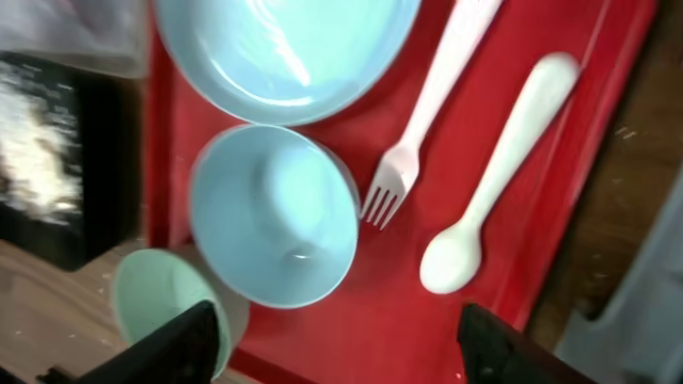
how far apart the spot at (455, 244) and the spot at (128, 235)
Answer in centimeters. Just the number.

29.9

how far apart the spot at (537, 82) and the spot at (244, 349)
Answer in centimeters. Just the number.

30.5

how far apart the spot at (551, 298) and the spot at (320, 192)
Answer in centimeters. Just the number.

16.2

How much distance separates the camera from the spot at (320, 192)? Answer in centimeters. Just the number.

24.6

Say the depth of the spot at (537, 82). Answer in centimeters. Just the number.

18.2

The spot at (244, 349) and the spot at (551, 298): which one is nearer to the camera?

spot at (551, 298)

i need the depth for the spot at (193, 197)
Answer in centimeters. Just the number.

23.7

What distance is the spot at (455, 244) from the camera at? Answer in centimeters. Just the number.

21.4

